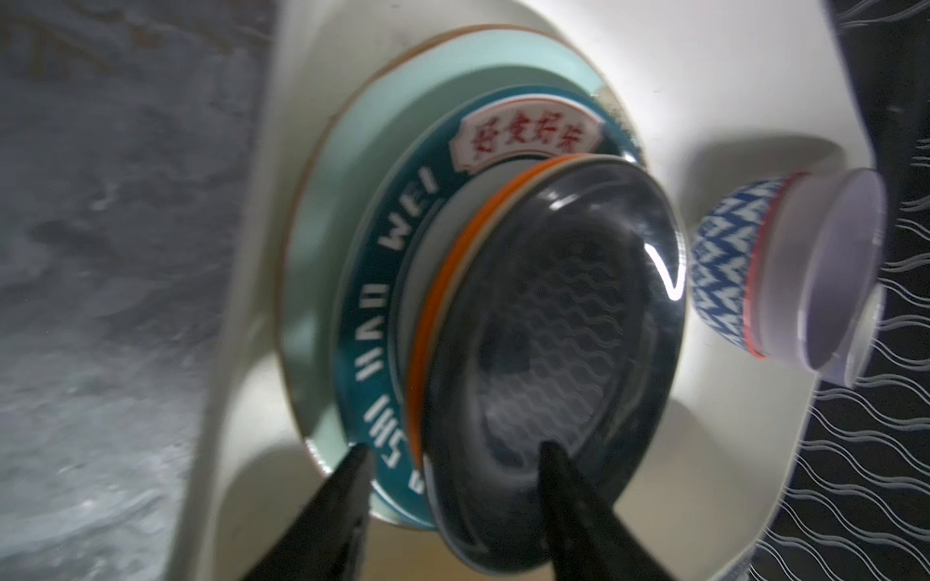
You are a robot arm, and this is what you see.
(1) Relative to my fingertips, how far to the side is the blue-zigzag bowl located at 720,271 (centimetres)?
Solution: right: 16.6
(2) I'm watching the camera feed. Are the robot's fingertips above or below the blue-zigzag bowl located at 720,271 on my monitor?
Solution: below
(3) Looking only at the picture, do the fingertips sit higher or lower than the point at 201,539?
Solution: higher
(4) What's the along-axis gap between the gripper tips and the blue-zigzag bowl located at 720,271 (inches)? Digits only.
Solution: 4.6
